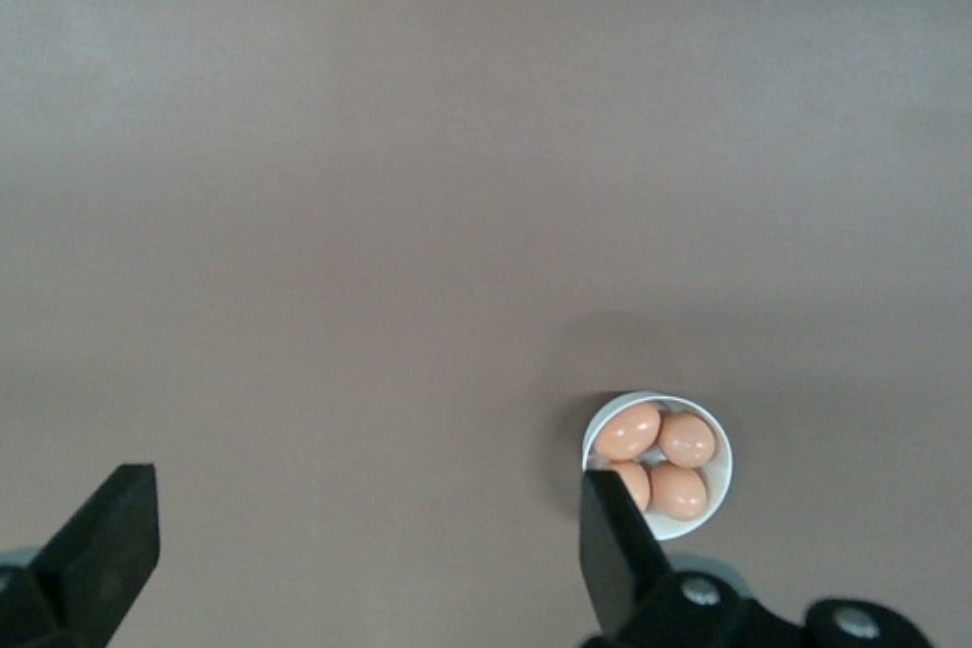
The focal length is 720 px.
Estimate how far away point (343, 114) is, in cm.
57.4
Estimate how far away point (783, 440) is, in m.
0.608
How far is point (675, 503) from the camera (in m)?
0.559
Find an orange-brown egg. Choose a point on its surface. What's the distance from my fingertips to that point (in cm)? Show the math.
Where the fingertips would meet: pixel (376, 485), depth: about 16.4 cm
Orange-brown egg: pixel (676, 488), depth: about 56.3 cm
Forward = object depth - fingertip depth = 56.3 - 16.4 = 39.9 cm
Right of the fingertips: about 21.0 cm
Down from the fingertips: about 14.9 cm
Total distance = sqrt(forward^2 + right^2 + down^2) = sqrt(39.9^2 + 21.0^2 + 14.9^2) = 47.5 cm
